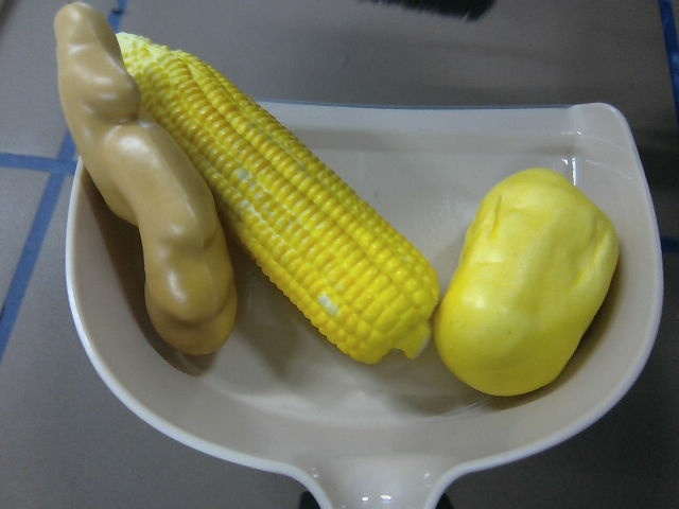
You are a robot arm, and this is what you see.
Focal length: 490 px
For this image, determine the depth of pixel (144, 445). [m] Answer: 0.236 m.
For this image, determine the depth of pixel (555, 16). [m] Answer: 0.325 m.
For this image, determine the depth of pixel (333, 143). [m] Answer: 0.253 m.
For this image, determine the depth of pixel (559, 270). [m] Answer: 0.183 m.
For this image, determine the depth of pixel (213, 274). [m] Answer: 0.184 m.
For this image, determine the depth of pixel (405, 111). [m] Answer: 0.255 m.
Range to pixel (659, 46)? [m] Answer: 0.321 m.
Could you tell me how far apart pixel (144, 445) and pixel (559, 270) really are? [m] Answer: 0.202 m.
